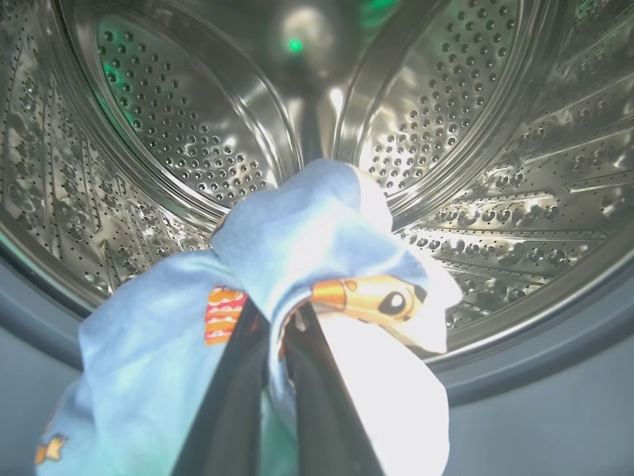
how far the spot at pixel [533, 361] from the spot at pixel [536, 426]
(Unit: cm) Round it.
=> around 3 cm
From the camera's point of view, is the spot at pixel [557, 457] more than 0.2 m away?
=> no
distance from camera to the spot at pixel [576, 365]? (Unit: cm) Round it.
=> around 15 cm
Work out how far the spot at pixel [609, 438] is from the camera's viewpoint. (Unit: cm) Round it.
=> around 13 cm
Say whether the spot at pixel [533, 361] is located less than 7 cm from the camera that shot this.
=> no
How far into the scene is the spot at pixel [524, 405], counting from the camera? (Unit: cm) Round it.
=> around 15 cm
